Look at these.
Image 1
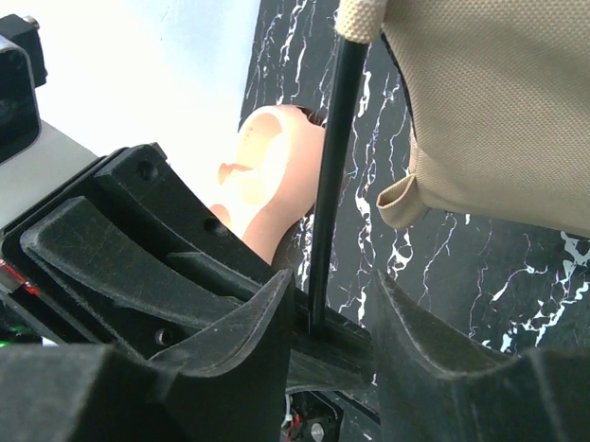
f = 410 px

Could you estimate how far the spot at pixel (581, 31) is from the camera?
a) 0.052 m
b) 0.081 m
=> b
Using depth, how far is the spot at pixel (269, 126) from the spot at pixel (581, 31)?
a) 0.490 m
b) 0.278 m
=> a
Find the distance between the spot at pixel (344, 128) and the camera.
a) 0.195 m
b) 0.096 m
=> b
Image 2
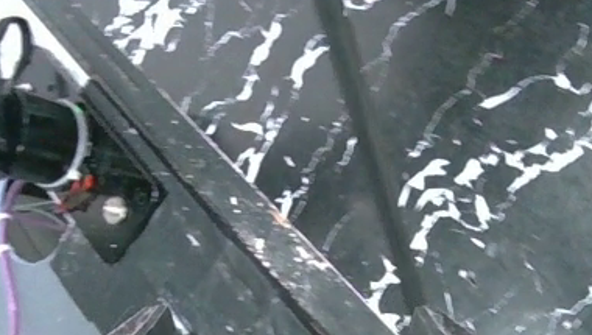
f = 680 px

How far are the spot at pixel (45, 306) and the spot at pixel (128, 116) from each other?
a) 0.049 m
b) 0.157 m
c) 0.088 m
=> b
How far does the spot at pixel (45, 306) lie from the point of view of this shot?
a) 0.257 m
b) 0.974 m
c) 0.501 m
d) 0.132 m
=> c
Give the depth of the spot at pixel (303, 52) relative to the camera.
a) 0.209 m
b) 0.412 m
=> b
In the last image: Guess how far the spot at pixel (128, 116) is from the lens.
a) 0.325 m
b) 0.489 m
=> b
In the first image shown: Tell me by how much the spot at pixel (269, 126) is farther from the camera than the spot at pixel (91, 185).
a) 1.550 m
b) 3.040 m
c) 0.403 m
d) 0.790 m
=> c
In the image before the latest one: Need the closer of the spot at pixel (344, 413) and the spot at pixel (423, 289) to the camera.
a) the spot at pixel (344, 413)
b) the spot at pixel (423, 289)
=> b
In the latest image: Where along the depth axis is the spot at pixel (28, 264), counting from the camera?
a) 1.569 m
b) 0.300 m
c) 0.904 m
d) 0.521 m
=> d
